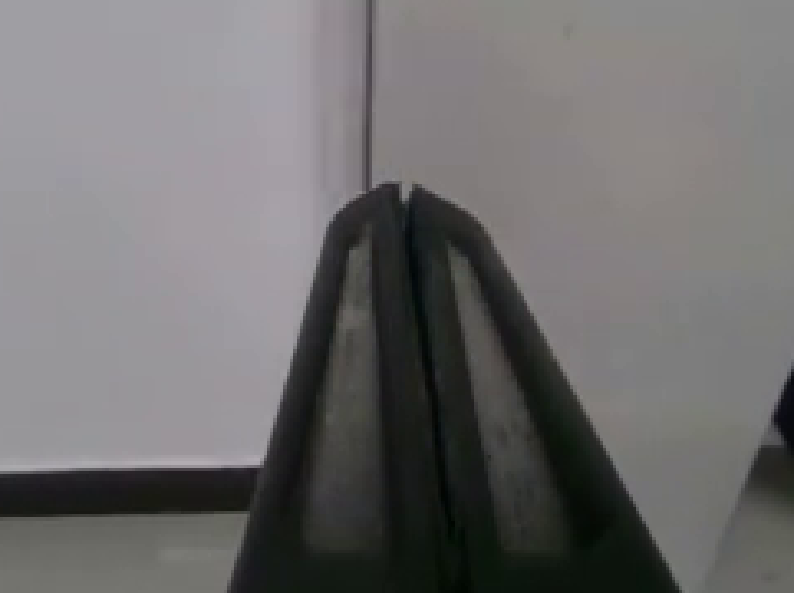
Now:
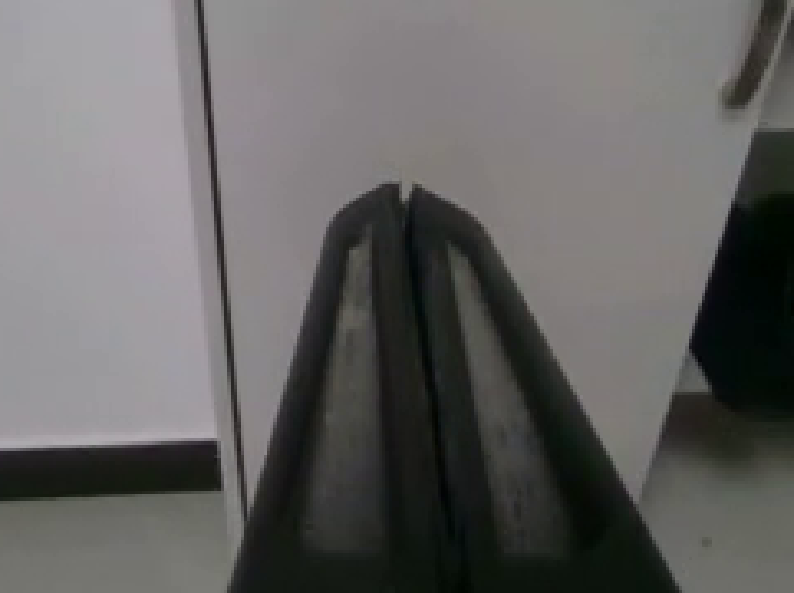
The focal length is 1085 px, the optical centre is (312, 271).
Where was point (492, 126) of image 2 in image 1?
[613, 233]
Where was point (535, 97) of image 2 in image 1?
[653, 209]
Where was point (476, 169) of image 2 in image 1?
[596, 268]
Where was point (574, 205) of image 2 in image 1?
[680, 298]
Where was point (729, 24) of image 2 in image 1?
out of view
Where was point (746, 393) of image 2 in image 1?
out of view
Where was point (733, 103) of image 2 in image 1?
out of view
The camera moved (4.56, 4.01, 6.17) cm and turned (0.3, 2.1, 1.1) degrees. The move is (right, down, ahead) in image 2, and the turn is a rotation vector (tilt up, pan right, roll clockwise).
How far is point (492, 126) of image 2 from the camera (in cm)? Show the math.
In image 1: (613, 233)
Lens distortion: small
Corrected for the turn = (613, 233) rotated by (-0.3, -2.1, -1.1) degrees = (570, 234)
Shift in y = 234 - 126 = 108 px
Pixels from centre = 234 - 271 = -37 px
Depth = (focal length · move down - pixels from centre · move ahead) / shift = (1085 · 4.01 - (-37) · 6.17) / 108 = (4350.85 - (-228.29)) / 108 = 4579.14 / 108 = 42.4 cm
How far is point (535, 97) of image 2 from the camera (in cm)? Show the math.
In image 1: (653, 209)
Lens distortion: small
Corrected for the turn = (653, 209) rotated by (-0.3, -2.1, -1.1) degrees = (609, 209)
Shift in y = 209 - 97 = 112 px
Pixels from centre = 209 - 271 = -62 px
Depth = (focal length · move down - pixels from centre · move ahead) / shift = (1085 · 4.01 - (-62) · 6.17) / 112 = (4350.85 - (-382.54)) / 112 = 4733.39 / 112 = 42.3 cm
